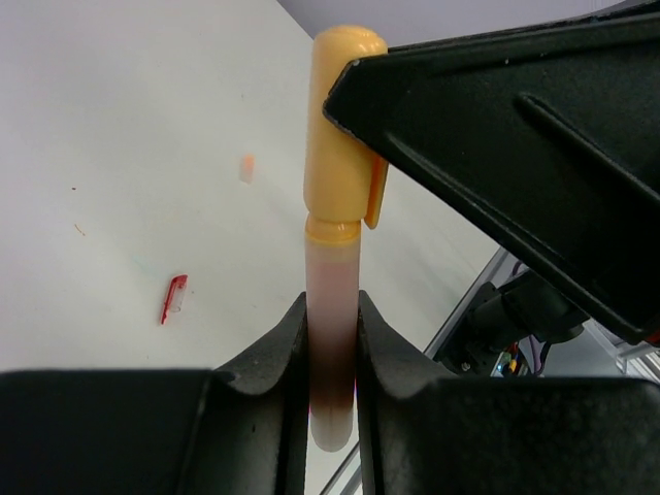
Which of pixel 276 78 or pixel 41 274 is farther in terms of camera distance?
pixel 276 78

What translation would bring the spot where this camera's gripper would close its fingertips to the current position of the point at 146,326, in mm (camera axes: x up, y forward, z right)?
(-45, 183, -154)

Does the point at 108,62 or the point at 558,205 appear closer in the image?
the point at 558,205

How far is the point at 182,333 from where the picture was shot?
34.4 cm

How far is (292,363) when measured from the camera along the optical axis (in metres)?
0.085

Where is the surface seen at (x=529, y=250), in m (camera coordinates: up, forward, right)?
(0.000, 0.083, 0.040)

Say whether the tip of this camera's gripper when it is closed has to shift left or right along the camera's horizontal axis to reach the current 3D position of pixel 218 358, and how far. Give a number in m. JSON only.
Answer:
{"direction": "left", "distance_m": 0.100}

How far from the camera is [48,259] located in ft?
1.049

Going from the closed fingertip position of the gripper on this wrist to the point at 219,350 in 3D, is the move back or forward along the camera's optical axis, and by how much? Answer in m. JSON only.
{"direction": "forward", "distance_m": 0.204}

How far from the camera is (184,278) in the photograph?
369mm

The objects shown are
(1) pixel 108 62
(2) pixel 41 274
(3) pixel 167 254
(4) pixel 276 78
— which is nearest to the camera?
(2) pixel 41 274

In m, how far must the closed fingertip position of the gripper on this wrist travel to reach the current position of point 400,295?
0.378

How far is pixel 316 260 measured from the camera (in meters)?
0.096

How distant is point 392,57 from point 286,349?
2.52 inches

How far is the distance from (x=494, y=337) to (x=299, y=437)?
481 mm

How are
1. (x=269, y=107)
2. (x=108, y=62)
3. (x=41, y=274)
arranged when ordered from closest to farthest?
(x=41, y=274), (x=108, y=62), (x=269, y=107)

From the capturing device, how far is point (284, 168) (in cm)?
52.9

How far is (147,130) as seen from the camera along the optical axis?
0.444 m

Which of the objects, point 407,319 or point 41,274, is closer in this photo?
point 41,274

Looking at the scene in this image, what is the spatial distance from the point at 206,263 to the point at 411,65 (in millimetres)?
354

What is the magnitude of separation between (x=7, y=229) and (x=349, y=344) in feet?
1.106

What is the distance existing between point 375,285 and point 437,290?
0.111 meters

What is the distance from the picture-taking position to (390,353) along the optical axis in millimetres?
89

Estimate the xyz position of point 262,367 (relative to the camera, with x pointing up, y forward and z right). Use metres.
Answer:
(-0.024, 0.082, -0.015)

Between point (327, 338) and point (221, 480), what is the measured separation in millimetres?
64

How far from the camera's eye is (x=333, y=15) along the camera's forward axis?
2.670ft

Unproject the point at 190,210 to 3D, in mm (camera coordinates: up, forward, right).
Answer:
(40, 416, -150)
